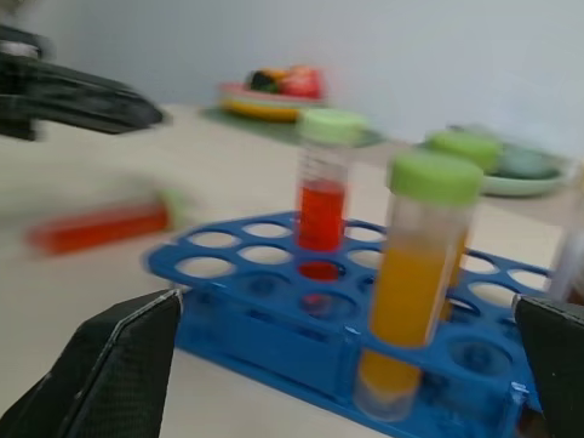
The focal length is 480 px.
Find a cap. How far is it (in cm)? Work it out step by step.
Location: (423, 175)
Edges: (390, 169), (479, 186)
Size in pixels = √((479 − 390)² + (186 − 169)²) = 91 px
Real size ≈ 3.2 cm
Distance from the camera = focal length × real size ÷ size in pixels = 480 × 3.2 ÷ 91 = 16.9 cm
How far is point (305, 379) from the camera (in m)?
0.228
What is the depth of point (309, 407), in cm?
23.6
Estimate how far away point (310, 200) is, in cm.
26.7
